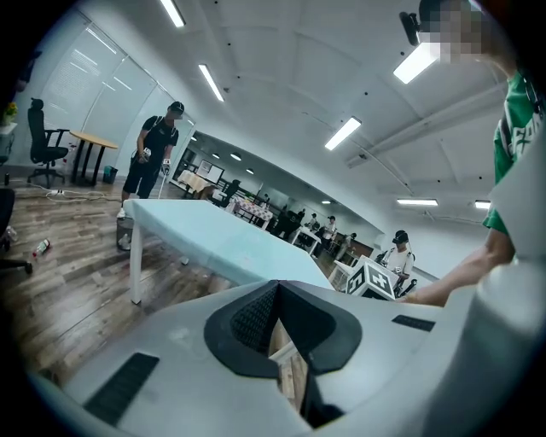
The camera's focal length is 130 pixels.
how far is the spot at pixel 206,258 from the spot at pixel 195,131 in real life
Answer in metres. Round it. 5.0
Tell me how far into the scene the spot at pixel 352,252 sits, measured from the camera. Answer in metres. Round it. 4.6
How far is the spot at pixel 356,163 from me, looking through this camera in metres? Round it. 3.4
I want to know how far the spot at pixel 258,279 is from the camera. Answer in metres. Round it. 0.5
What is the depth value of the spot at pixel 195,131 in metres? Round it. 3.5
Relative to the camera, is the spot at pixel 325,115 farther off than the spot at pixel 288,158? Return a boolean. False
